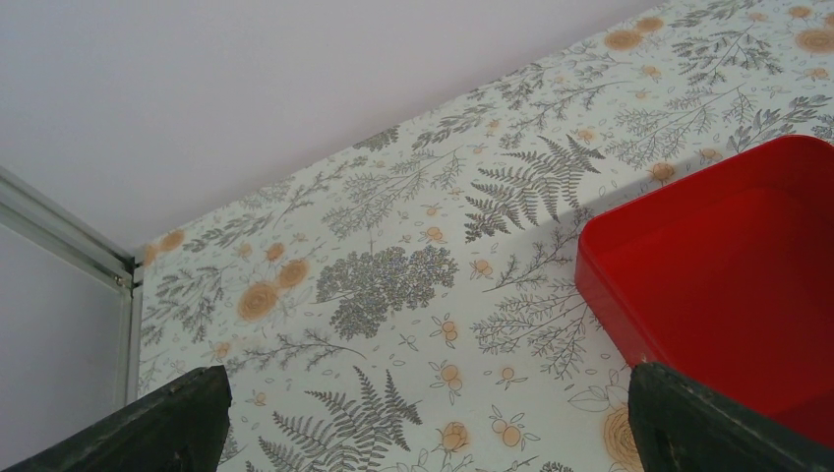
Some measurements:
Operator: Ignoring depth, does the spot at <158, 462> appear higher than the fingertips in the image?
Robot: no
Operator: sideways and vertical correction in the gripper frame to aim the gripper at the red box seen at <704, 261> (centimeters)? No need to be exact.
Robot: 21 centimeters to the right / 8 centimeters down
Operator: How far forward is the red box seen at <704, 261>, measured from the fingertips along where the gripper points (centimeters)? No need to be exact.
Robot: 21 centimeters
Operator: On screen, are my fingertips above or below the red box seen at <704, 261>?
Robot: below
